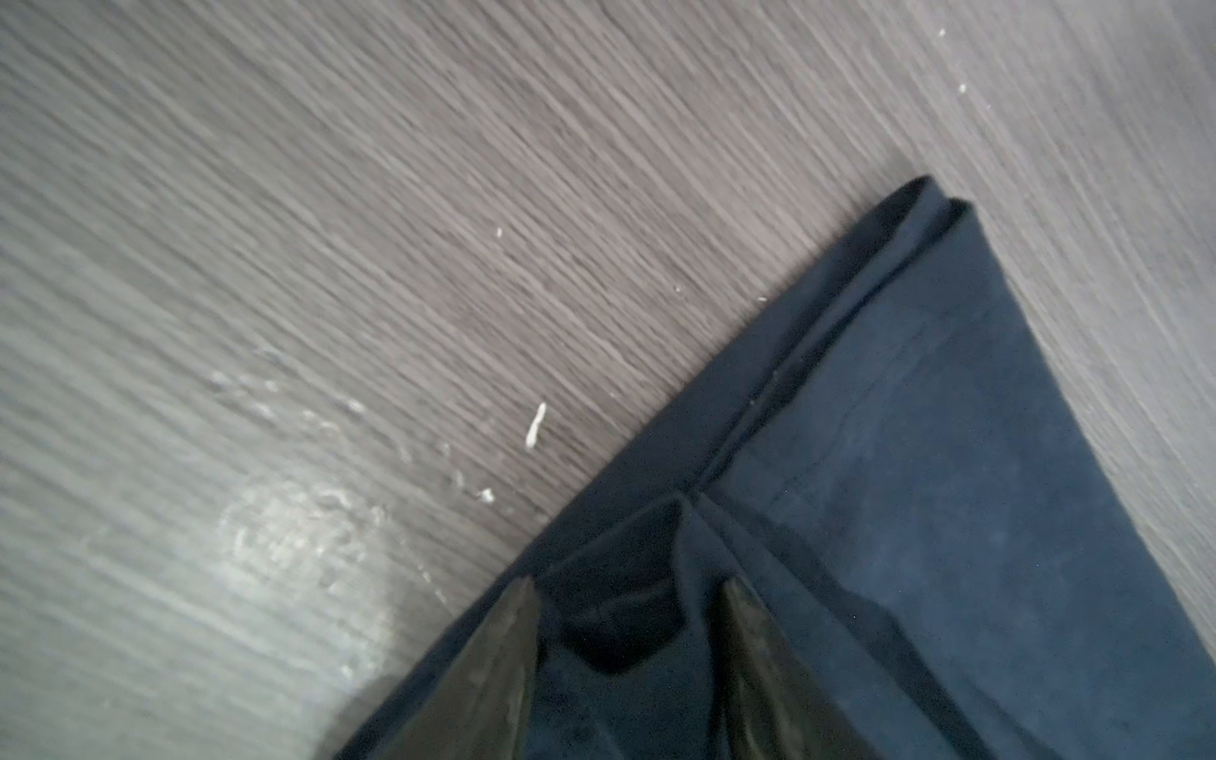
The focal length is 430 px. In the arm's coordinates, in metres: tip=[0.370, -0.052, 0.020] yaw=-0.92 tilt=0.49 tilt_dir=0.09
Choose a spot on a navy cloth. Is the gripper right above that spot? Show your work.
Navy cloth: at (867, 465)
Spot straight below the gripper: (601, 590)
Gap right in the image ≈ 0.066 m
Gap up in the image ≈ 0.028 m
Image right, in the arm's axes = (cos(yaw), sin(yaw)) = (cos(-0.92), sin(-0.92)) = (0.606, -0.796)
Image up, in the arm's axes = (-sin(yaw), cos(yaw)) = (0.796, 0.606)
Move = gap right * image right + gap up * image up = 0.066 * (0.606, -0.796) + 0.028 * (0.796, 0.606) = (0.062, -0.036) m
Target = tip + move = (0.370, -0.052) + (0.062, -0.036) = (0.432, -0.088) m
Length of the move = sqrt(0.062^2 + (-0.036)^2) = 0.072 m
Lined up (within 0.02 m)? 0.072 >= 0.02, so no
